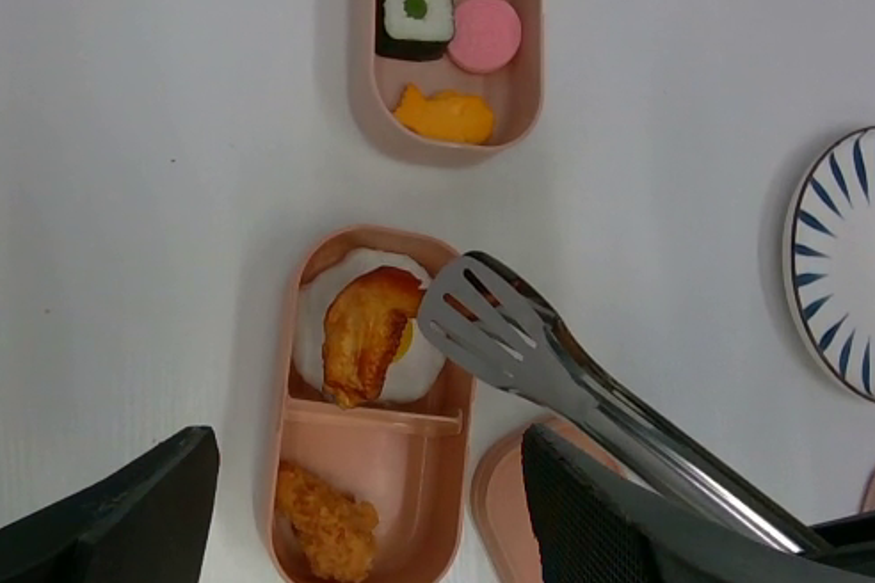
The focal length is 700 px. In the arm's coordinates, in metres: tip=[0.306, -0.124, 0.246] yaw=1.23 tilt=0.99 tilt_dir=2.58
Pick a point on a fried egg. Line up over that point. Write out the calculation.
Fried egg: pixel (415, 368)
Going straight down, the gripper lands at: (234, 426)
Offset right in the image ≈ 0.098 m
Offset up in the image ≈ 0.031 m
Image right, in the arm's axes = (cos(yaw), sin(yaw)) = (cos(1.23), sin(1.23)) = (0.334, 0.942)
Image up, in the arm's axes = (-sin(yaw), cos(yaw)) = (-0.942, 0.334)
Move = offset right × image right + offset up × image up = 0.098 × (0.334, 0.942) + 0.031 × (-0.942, 0.334) = (0.004, 0.103) m
Target = tip + move = (0.306, -0.124) + (0.004, 0.103) = (0.310, -0.021) m
Length of the move = √(0.004² + 0.103²) = 0.103 m
Lined up already (within 0.02 m)? 0.103 ≥ 0.02, so no
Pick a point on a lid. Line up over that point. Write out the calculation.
Lid: pixel (502, 519)
Going straight down, the gripper lands at: (234, 426)
Offset right in the image ≈ 0.156 m
Offset up in the image ≈ -0.056 m
Image right, in the arm's axes = (cos(yaw), sin(yaw)) = (cos(1.23), sin(1.23)) = (0.334, 0.942)
Image up, in the arm's axes = (-sin(yaw), cos(yaw)) = (-0.942, 0.334)
Move = offset right × image right + offset up × image up = 0.156 × (0.334, 0.942) + (-0.056) × (-0.942, 0.334) = (0.105, 0.128) m
Target = tip + move = (0.306, -0.124) + (0.105, 0.128) = (0.411, 0.004) m
Length of the move = √(0.105² + 0.128²) = 0.166 m
Lined up already (within 0.02 m)? 0.166 ≥ 0.02, so no
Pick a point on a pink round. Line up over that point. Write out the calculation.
Pink round: pixel (486, 23)
Going straight down, the gripper lands at: (234, 426)
Offset right in the image ≈ 0.134 m
Offset up in the image ≈ 0.226 m
Image right, in the arm's axes = (cos(yaw), sin(yaw)) = (cos(1.23), sin(1.23)) = (0.334, 0.942)
Image up, in the arm's axes = (-sin(yaw), cos(yaw)) = (-0.942, 0.334)
Move = offset right × image right + offset up × image up = 0.134 × (0.334, 0.942) + 0.226 × (-0.942, 0.334) = (-0.168, 0.202) m
Target = tip + move = (0.306, -0.124) + (-0.168, 0.202) = (0.138, 0.078) m
Length of the move = √((-0.168)² + 0.202²) = 0.263 m
Lined up already (within 0.02 m)? 0.263 ≥ 0.02, so no
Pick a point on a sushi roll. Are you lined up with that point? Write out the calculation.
Sushi roll: pixel (415, 0)
Going straight down, the gripper lands at: (234, 426)
Offset right in the image ≈ 0.090 m
Offset up in the image ≈ 0.229 m
Image right, in the arm's axes = (cos(yaw), sin(yaw)) = (cos(1.23), sin(1.23)) = (0.334, 0.942)
Image up, in the arm's axes = (-sin(yaw), cos(yaw)) = (-0.942, 0.334)
Move = offset right × image right + offset up × image up = 0.090 × (0.334, 0.942) + 0.229 × (-0.942, 0.334) = (-0.186, 0.161) m
Target = tip + move = (0.306, -0.124) + (-0.186, 0.161) = (0.120, 0.037) m
Length of the move = √((-0.186)² + 0.161²) = 0.246 m
Lined up (within 0.02 m)? 0.246 ≥ 0.02, so no
